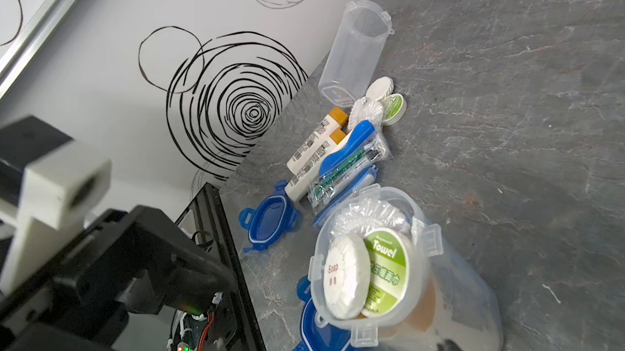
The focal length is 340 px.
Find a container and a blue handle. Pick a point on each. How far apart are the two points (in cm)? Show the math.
Container: at (365, 30), depth: about 54.4 cm
Blue handle: at (362, 133), depth: about 44.3 cm
Offset in the image plane: about 16.4 cm
Depth offset = 54.4 - 44.3 = 10.1 cm
Total distance = sqrt(offset in the image plane^2 + depth offset^2) = sqrt(16.4^2 + 10.1^2) = 19.3 cm
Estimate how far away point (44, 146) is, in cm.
15.8
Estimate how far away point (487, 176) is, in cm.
32.4
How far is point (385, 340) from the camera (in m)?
0.180
